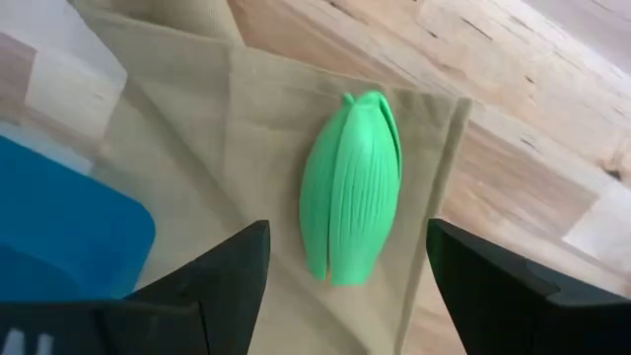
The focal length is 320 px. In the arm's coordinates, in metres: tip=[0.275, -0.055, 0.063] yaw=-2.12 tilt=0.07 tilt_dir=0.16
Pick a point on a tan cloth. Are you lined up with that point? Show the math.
Tan cloth: pixel (224, 108)
Going straight down, the gripper lands at: (348, 195)
Offset right in the picture ≈ -0.063 m
Offset up in the picture ≈ 0.035 m
Picture right, in the arm's axes = (cos(yaw), sin(yaw)) = (cos(-2.12), sin(-2.12)) = (-0.522, -0.853)
Picture up, in the arm's axes = (-sin(yaw), cos(yaw)) = (0.853, -0.522)
Move = offset right * picture right + offset up * picture up = -0.063 * (-0.522, -0.853) + 0.035 * (0.853, -0.522) = (0.063, 0.035) m
Goal = tip + move = (0.275, -0.055) + (0.063, 0.035) = (0.338, -0.020) m
Distance to move = sqrt(0.063^2 + 0.035^2) = 0.072 m
Lined up (within 0.02 m)? 0.072 >= 0.02, so no
